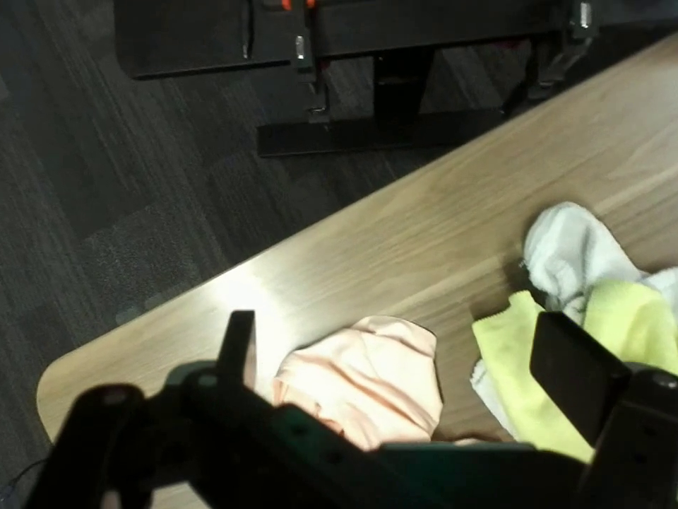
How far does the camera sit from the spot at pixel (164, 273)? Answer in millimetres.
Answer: 1263 millimetres
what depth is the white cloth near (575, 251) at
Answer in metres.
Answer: 0.485 metres
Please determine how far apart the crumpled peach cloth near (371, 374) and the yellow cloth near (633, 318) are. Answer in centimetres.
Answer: 22.6 centimetres
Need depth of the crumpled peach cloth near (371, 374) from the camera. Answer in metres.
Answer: 0.492 metres
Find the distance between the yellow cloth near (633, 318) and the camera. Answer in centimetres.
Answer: 45.4 centimetres
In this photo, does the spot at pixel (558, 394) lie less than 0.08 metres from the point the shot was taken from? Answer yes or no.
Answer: No
